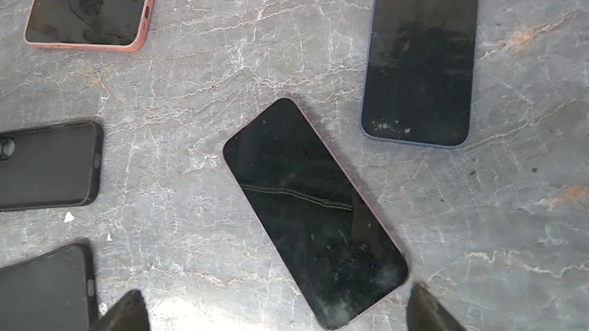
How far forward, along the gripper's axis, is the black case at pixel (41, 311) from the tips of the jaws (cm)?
~12.1 cm
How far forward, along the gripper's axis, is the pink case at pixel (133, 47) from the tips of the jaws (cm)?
~24.6 cm
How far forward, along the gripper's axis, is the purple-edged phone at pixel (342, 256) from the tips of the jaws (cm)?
~9.5 cm
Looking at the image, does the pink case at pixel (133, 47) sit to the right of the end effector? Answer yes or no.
no
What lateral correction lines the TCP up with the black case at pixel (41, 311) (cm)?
19.9 cm to the left
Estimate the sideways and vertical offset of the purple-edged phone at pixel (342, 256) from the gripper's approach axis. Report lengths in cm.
4.9 cm to the right / 8.4 cm down
